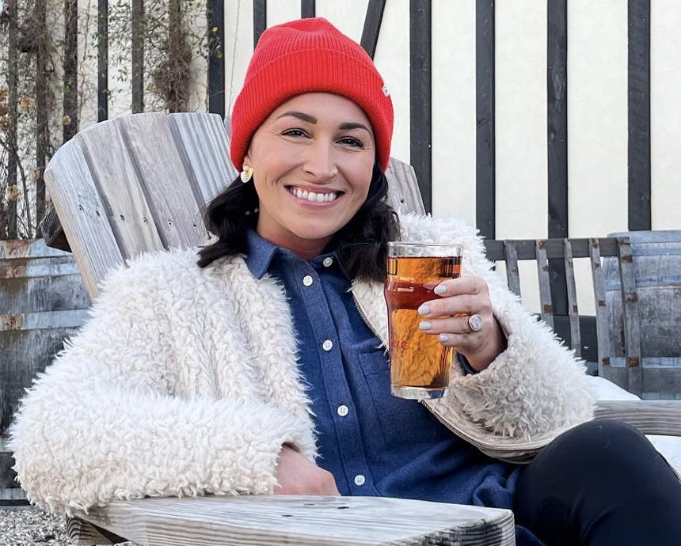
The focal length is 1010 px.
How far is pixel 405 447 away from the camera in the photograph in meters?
1.86

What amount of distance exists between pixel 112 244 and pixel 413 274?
1.07 m

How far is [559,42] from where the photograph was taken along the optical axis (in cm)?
552

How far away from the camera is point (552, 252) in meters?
4.72

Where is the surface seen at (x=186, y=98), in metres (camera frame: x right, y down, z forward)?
(-1.15, -1.30, 7.48)

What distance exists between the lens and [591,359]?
5387 millimetres

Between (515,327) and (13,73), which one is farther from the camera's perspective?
(13,73)

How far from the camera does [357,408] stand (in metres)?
1.84

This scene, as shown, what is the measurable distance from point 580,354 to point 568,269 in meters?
0.59

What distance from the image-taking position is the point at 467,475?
1.84 m

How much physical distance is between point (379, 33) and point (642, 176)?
1910 mm

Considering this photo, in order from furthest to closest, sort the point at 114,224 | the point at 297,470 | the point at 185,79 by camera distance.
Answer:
the point at 185,79
the point at 114,224
the point at 297,470

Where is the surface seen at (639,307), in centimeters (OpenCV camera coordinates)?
(130, 15, 438)

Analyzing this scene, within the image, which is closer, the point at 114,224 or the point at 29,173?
the point at 114,224

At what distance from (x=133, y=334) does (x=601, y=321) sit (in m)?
3.07

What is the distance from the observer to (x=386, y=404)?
1834 millimetres

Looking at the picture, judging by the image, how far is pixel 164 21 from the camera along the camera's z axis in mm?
7727

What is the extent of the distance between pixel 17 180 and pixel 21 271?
14.9 ft

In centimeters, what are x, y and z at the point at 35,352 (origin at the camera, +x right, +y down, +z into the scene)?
(-114, 30, 376)

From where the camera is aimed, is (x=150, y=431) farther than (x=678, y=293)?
No

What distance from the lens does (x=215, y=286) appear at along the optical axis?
78.2 inches

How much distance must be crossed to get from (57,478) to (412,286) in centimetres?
61

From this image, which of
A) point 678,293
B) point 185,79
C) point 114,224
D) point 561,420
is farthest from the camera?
point 185,79
